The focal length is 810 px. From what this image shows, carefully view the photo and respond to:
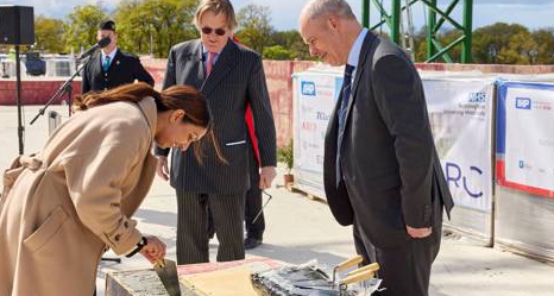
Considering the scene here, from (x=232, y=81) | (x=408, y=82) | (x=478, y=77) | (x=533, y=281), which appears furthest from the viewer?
(x=478, y=77)

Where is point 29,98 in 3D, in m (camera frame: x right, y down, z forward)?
(-8.02, -1.62, 26.24)

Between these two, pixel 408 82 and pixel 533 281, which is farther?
pixel 533 281

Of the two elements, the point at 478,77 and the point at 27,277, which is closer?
the point at 27,277

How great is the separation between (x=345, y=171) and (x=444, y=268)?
10.2 ft

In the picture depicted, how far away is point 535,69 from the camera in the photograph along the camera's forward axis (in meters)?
10.7

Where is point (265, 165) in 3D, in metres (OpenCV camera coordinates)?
(-0.07, 0.11, 5.02)

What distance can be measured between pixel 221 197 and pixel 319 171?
4531mm

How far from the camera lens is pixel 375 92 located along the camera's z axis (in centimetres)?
344

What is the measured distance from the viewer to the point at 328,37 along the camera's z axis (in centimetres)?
356

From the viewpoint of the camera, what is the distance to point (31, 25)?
357 inches

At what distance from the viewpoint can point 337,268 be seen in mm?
3142

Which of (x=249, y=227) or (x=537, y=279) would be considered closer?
(x=537, y=279)

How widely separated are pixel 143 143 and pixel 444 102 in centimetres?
508

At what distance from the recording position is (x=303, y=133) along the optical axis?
965cm

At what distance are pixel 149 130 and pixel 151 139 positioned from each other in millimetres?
53

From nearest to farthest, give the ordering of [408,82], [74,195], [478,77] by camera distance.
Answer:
1. [74,195]
2. [408,82]
3. [478,77]

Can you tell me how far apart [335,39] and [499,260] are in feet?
12.3

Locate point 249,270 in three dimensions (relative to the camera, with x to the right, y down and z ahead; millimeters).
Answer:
(-131, 574, 3789)

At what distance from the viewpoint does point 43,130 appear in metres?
17.9

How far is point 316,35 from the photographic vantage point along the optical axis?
356 centimetres

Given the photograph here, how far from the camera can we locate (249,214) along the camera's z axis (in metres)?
7.45

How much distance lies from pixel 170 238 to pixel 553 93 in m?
3.67
